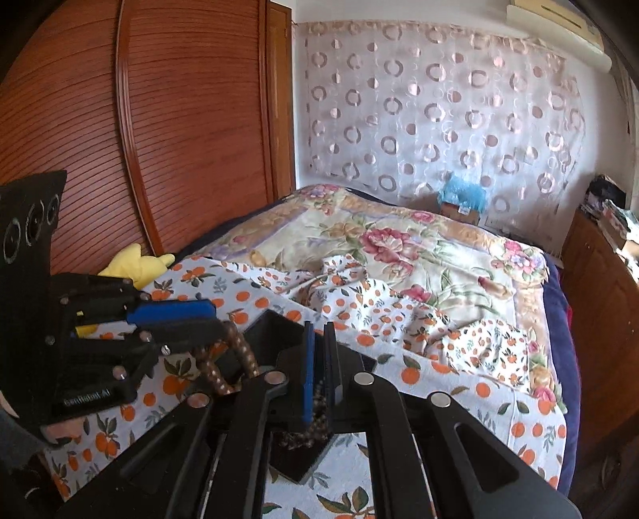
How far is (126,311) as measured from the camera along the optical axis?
0.118m

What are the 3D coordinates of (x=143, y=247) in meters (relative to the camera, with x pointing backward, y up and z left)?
(-0.779, 0.084, 0.676)

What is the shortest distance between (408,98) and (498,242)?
1205 mm

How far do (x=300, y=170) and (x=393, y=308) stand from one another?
1.894 metres

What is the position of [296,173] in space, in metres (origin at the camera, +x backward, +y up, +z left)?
(-2.247, 0.928, 0.208)

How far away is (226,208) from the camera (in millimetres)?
1066

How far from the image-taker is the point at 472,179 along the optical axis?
148.1 cm

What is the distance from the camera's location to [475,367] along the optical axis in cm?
49.2

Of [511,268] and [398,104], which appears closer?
[511,268]

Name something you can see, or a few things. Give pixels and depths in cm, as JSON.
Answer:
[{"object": "yellow plush toy", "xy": [136, 264], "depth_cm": 54.3}, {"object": "reddish wooden wardrobe", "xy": [160, 120], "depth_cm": 61.8}]

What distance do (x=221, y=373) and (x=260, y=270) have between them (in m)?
0.507

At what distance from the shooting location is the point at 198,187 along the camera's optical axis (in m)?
0.897

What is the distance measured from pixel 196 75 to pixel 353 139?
4.638 feet

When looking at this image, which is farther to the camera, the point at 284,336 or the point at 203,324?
the point at 284,336

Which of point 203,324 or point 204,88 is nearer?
point 203,324

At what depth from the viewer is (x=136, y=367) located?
0.084 m

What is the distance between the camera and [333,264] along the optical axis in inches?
32.85

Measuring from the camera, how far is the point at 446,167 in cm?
154.9
